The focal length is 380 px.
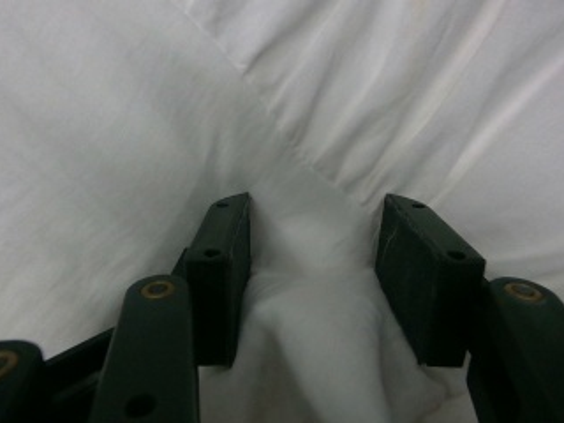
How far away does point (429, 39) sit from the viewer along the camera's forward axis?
12.4 centimetres

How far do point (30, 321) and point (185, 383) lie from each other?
10.0cm

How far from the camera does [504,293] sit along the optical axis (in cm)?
7.1

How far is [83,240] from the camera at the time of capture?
134 millimetres

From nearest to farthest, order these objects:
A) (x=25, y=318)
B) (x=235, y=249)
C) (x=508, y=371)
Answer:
(x=508, y=371)
(x=235, y=249)
(x=25, y=318)

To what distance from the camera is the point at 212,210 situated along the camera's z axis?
10.7cm

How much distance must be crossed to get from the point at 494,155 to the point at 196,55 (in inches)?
4.23

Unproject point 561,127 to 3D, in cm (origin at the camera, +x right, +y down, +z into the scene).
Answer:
(9.0, -2.7, 12.4)

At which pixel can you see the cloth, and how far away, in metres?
[311,351], 0.096 metres

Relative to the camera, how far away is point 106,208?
0.449 feet

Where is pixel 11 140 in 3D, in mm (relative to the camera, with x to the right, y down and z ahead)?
(-98, -26, 137)

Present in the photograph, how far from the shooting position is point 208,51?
5.37 inches

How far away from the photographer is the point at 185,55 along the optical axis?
13.8cm

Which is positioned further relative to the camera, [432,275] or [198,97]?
[198,97]

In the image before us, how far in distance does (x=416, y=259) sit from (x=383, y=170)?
0.165 ft

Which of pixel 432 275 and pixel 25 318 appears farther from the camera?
pixel 25 318

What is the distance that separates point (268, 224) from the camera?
0.435 ft

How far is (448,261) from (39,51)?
0.516 feet
